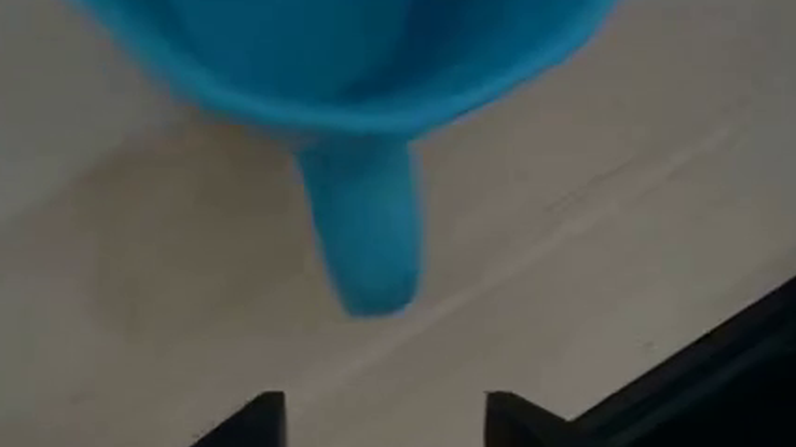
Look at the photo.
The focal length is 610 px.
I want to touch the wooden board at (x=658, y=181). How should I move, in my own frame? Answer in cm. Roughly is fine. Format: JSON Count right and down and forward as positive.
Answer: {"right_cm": 10, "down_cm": -3, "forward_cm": 11}
